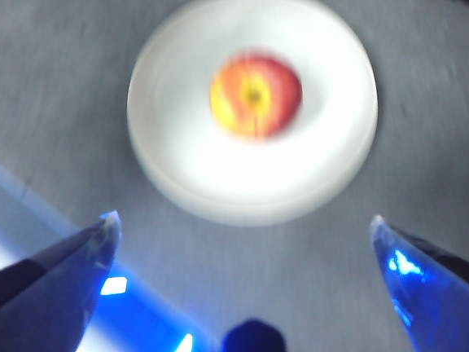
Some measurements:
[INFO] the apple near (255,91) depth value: 25.5 cm
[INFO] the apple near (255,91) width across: 6.2 cm
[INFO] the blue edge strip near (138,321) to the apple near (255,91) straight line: 20.3 cm
